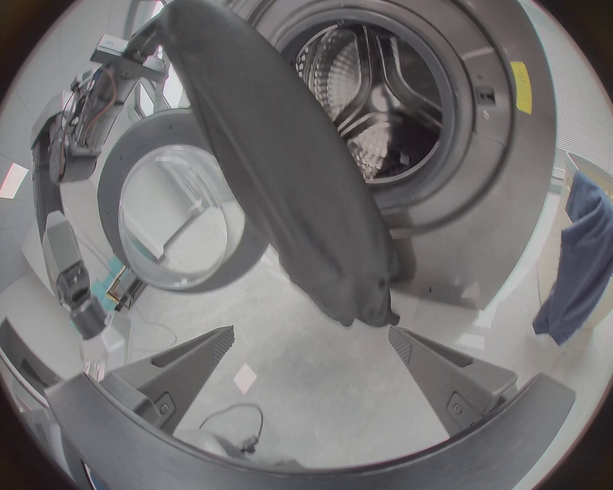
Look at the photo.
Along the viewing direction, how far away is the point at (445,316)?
Estimated at 326 mm.
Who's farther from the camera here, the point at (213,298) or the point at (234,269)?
My answer is the point at (213,298).
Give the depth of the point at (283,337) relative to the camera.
About 501 mm from the camera.
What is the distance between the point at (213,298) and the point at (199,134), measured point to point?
They're about 804 mm apart.
